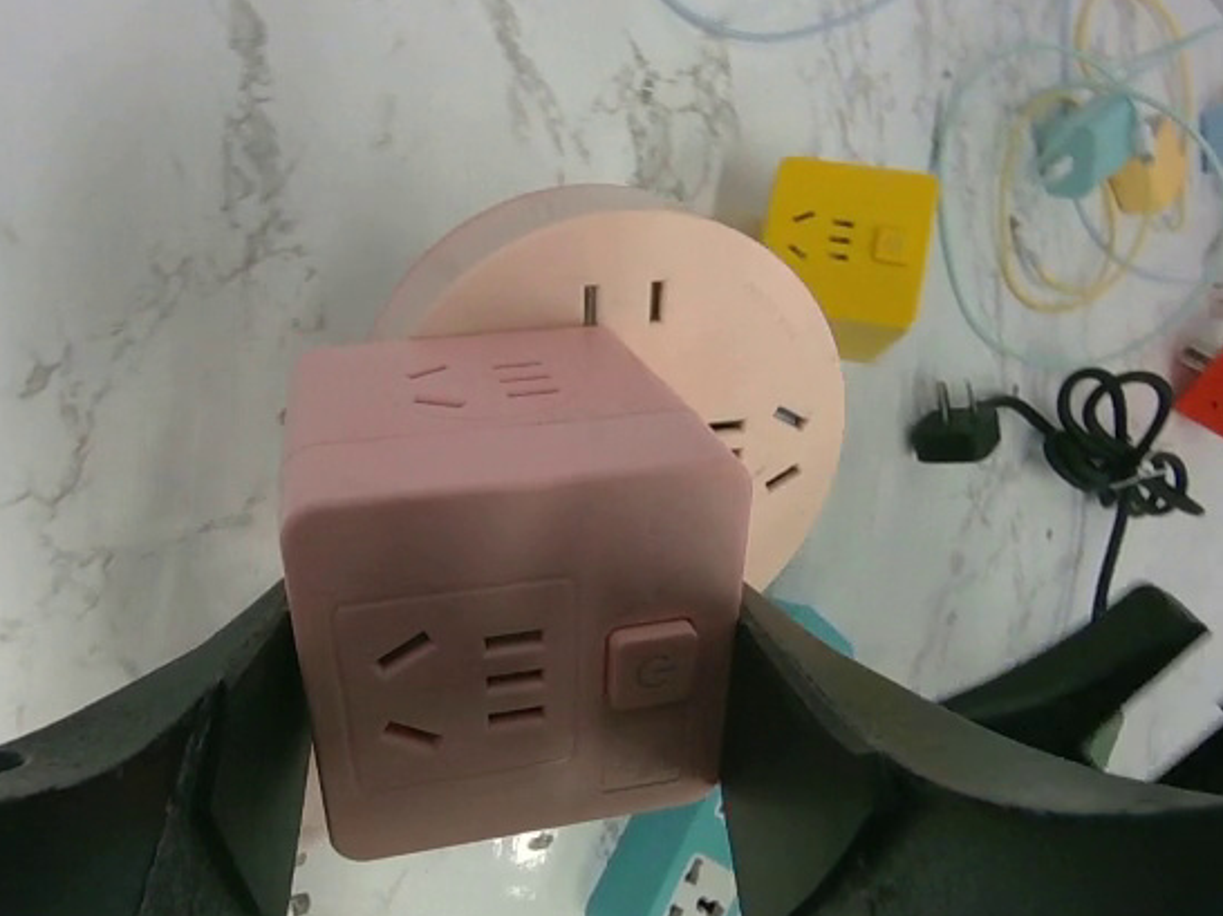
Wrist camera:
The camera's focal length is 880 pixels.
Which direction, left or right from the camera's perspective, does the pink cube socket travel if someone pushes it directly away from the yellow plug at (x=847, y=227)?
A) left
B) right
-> A) left
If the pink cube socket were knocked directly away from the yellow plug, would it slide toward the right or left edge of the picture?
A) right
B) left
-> B) left
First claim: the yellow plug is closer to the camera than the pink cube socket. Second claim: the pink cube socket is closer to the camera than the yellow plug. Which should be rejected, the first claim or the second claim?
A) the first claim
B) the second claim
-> A) the first claim
